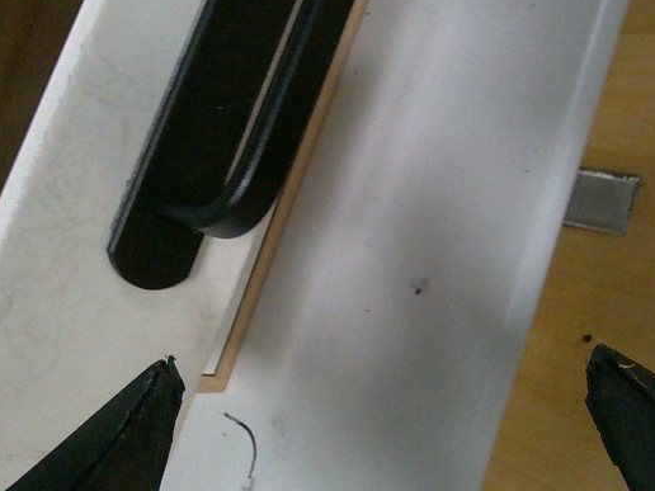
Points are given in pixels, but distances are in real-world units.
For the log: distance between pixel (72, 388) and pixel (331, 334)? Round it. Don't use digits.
Seventeen centimetres
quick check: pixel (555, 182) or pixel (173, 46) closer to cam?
Pixel (173, 46)
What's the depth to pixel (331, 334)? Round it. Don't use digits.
Twenty-nine centimetres
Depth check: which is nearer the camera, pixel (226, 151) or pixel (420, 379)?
Pixel (226, 151)
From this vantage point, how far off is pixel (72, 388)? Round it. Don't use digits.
Fourteen centimetres
